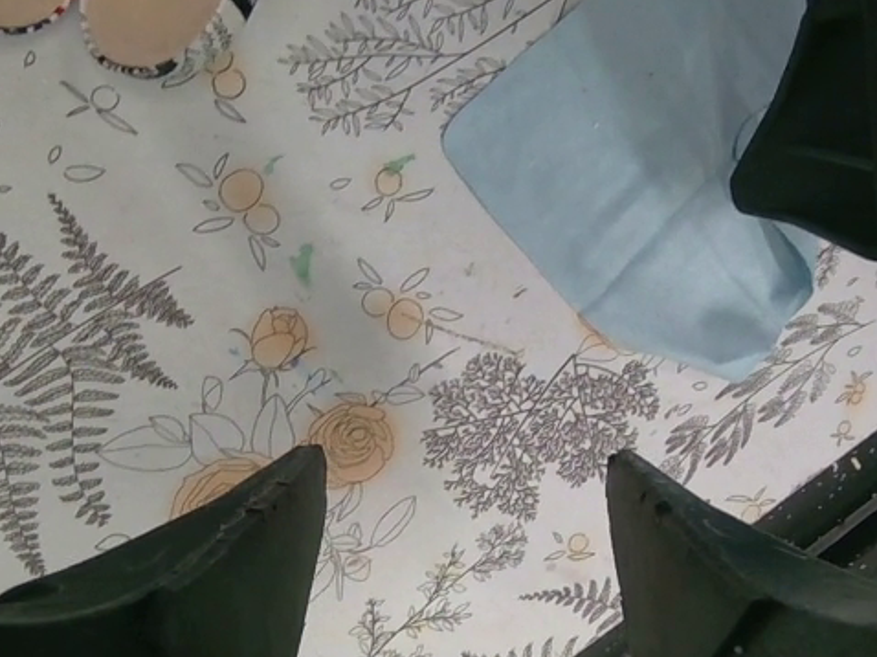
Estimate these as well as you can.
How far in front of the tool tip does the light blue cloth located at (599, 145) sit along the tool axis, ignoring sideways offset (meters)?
0.127 m
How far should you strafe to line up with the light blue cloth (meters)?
Right: 0.043 m
